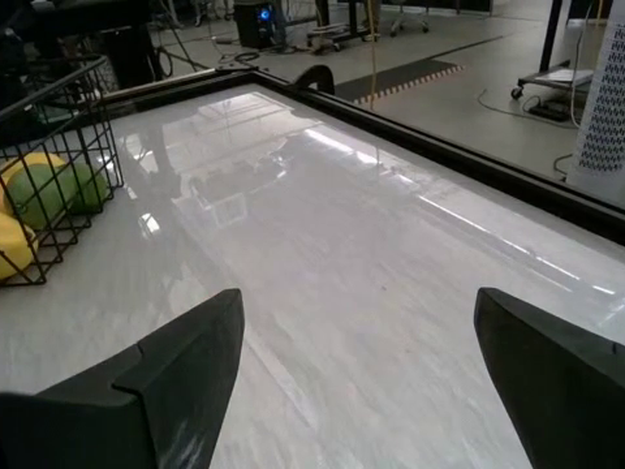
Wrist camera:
Operator: Is the green round fruit at (52,207) less than 640 millimetres from where the fingers end?
Robot: yes
Operator: If we only count the gripper's forward direction, how far is the yellow fruit at (0,228) from the fingertips? A rough figure will do.
Robot: approx. 199 millimetres
Operator: left or right of the jaws: the yellow fruit at (0,228)
Robot: left
